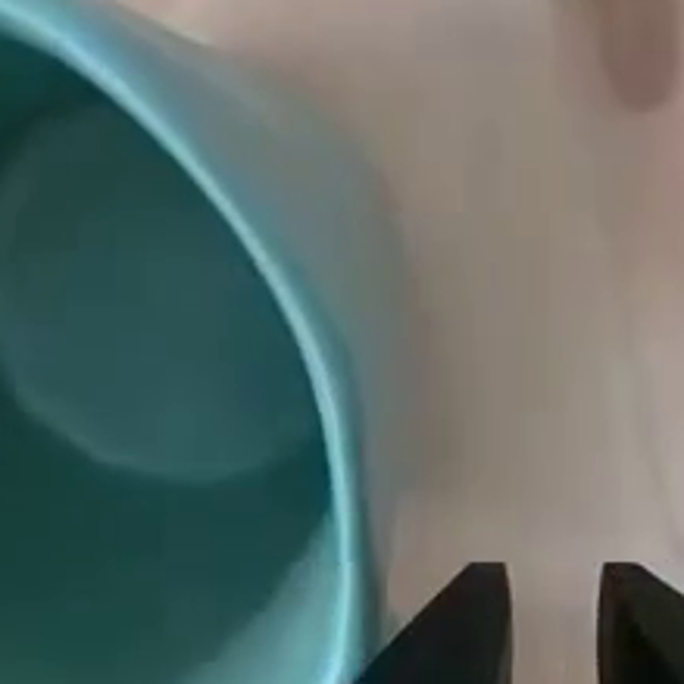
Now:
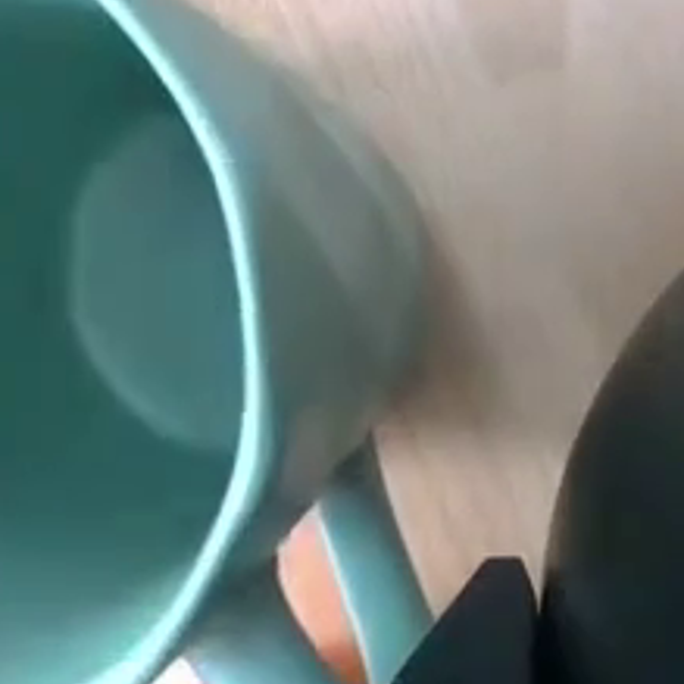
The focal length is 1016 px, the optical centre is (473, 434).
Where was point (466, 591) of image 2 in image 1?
on the gripper
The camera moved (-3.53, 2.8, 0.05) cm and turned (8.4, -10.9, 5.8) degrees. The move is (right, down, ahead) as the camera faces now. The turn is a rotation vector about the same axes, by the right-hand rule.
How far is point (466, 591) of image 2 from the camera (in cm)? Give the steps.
Match in image 1: it moves with the camera, so can't triangulate
Depth by eye ~ 9.5 cm
